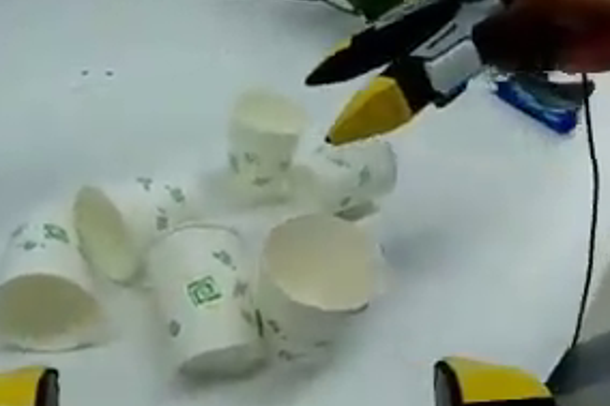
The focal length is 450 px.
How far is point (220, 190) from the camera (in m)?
0.43
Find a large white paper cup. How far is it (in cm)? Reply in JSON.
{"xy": [321, 276], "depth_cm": 25.2}
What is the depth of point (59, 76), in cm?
57.4
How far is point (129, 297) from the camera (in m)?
0.31
